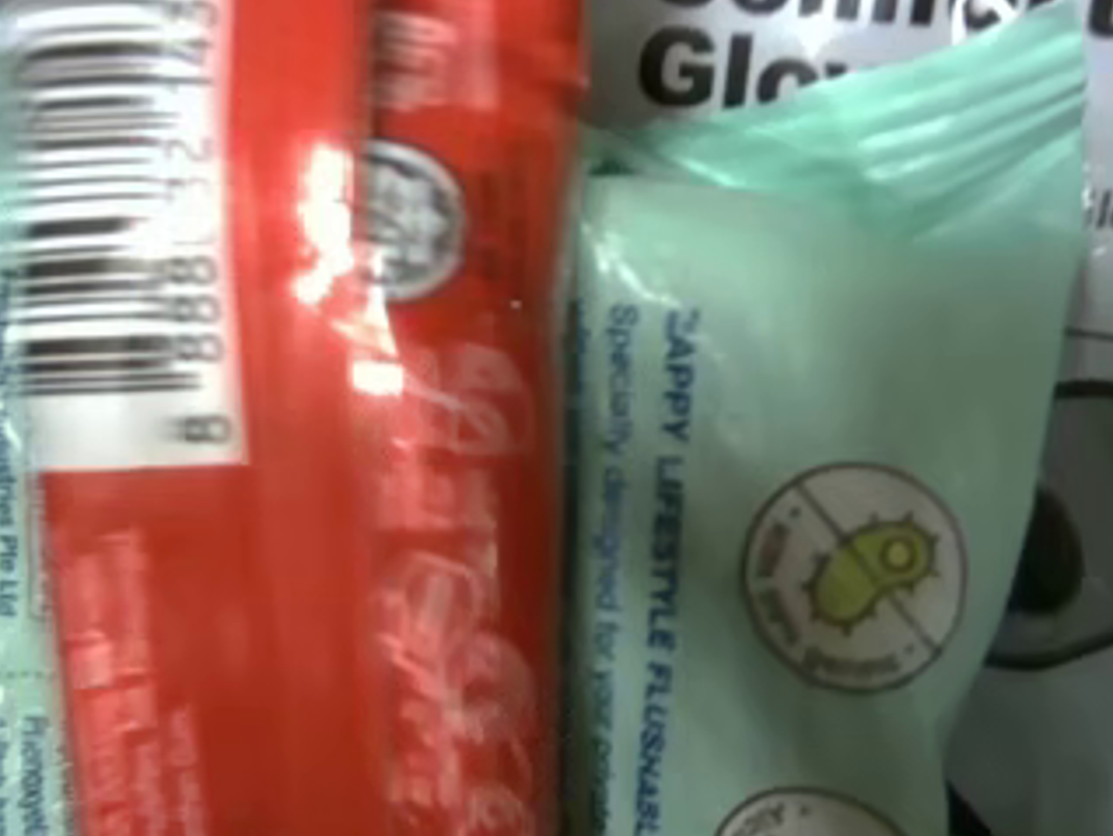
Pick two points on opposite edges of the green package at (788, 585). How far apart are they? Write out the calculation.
Actual size ≈ 2.4 cm
Edges: (575, 585), (1009, 585)
Size in the image = 1009 − 575 = 434 px
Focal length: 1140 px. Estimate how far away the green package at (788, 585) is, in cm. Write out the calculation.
Distance from the camera = focal length × actual size / size in the image = 1140 × 2.4 / 434 = 6.3 cm
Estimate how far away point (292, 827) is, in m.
0.064
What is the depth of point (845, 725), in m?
0.062
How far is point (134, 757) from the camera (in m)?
0.064
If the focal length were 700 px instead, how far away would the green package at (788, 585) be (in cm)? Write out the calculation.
Distance from the camera = focal length × actual size / size in the image = 700 × 2.4 / 434 = 3.9 cm
